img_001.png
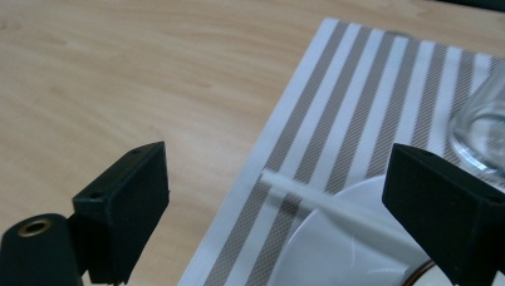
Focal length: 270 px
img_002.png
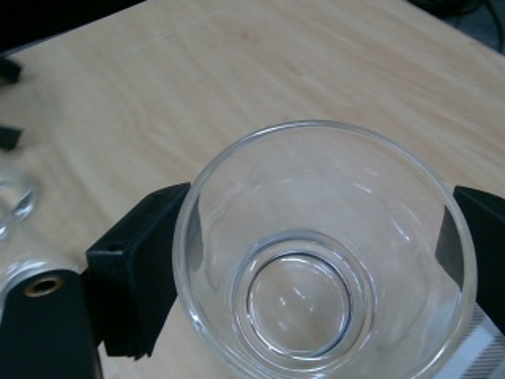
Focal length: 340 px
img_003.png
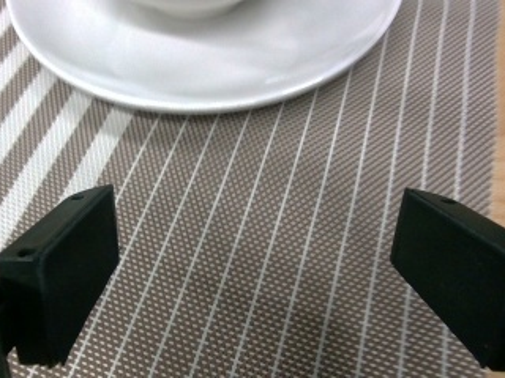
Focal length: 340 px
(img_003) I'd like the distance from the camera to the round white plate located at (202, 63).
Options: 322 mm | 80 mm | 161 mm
161 mm
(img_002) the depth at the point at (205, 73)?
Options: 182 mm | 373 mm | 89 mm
373 mm
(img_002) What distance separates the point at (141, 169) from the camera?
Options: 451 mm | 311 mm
311 mm
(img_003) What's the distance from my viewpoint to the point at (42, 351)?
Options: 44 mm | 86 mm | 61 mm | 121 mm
61 mm
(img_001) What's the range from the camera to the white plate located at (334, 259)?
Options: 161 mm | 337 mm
161 mm
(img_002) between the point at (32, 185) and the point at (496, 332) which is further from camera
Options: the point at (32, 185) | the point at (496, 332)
the point at (32, 185)
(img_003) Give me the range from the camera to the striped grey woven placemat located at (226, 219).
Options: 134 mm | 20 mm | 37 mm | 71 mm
134 mm
